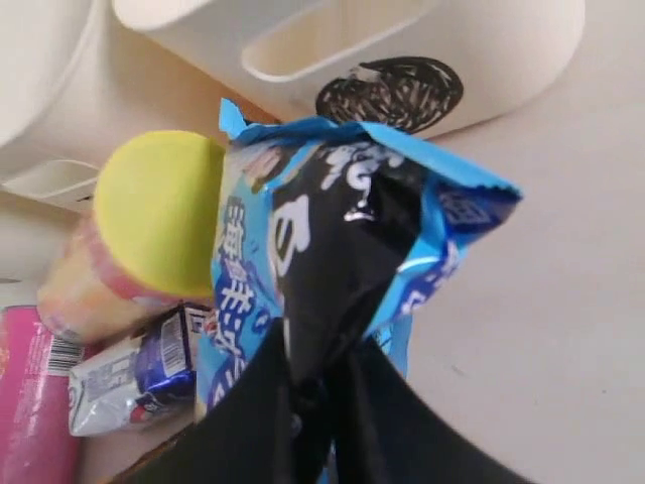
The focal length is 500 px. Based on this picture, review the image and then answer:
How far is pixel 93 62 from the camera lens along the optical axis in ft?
0.762

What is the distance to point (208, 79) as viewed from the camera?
0.288m

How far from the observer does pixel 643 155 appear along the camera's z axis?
0.695 feet

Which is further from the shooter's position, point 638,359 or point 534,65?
point 534,65

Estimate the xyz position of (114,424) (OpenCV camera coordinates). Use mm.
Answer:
(-121, 119, 295)

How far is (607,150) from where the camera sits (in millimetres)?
221

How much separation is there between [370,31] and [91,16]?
0.128 m

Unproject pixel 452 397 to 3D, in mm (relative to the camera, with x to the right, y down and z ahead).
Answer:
(60, 81, 228)

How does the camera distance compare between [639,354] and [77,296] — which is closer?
[639,354]

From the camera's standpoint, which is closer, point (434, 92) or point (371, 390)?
point (371, 390)

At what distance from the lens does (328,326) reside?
85mm

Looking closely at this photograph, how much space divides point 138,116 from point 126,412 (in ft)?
0.558

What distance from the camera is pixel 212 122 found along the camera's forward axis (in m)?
0.295

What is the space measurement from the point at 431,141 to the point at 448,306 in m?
0.092

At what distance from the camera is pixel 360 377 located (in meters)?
0.088

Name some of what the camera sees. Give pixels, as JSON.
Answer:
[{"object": "bag", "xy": [333, 232]}]

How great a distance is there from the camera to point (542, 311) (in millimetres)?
217

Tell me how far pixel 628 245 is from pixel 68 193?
0.307 meters
